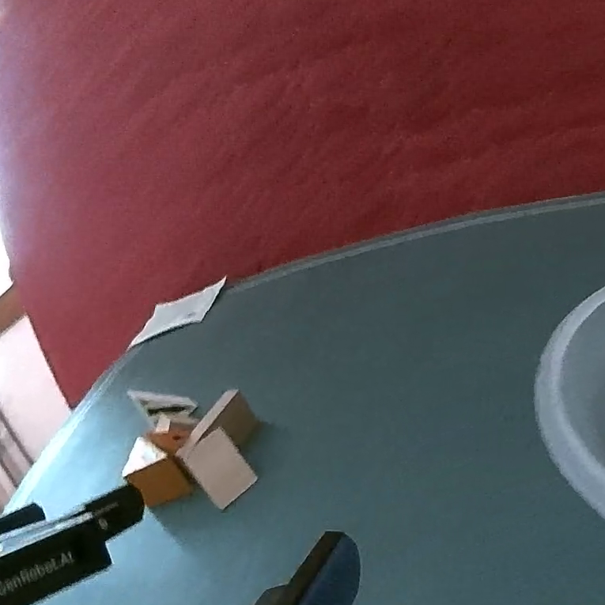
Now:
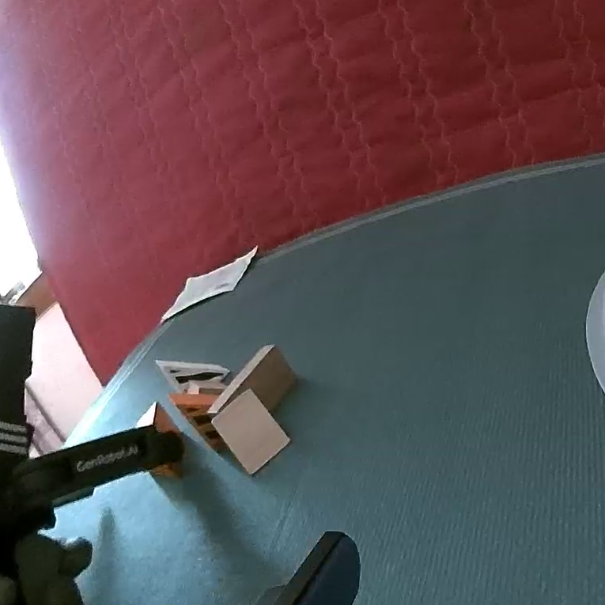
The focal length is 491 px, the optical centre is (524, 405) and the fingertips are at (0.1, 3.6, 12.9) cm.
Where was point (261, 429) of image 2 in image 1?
[230, 466]
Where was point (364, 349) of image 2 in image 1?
[325, 393]
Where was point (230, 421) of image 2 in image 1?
[201, 457]
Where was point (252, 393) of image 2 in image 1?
[222, 431]
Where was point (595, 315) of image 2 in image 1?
[545, 368]
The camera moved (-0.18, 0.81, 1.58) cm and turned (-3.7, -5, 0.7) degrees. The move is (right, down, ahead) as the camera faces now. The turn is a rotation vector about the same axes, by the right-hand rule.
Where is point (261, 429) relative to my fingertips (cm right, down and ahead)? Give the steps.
In image 1: (230, 466)
Lens distortion: too large to triangulate
Estimated depth ~ 23.3 cm
Right of the camera ~ -13.9 cm
Down from the camera ~ 1.2 cm
From the fingertips = (right, down, depth) - fingertips = (-13.9, 1.2, 23.3) - (0.1, 3.6, 12.9) = (-14.0, -2.4, 10.4) cm
Would the fingertips close on that exact spot? no
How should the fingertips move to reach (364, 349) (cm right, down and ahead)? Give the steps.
In image 1: (325, 393)
Lens distortion: too large to triangulate
Estimated depth ~ 28.8 cm
Right of the camera ~ -9.8 cm
Down from the camera ~ -3.4 cm
From the fingertips = (right, down, depth) - fingertips = (-9.8, -3.4, 28.8) - (0.1, 3.6, 12.9) = (-9.9, -7.0, 15.9) cm
Would the fingertips close on that exact spot? no
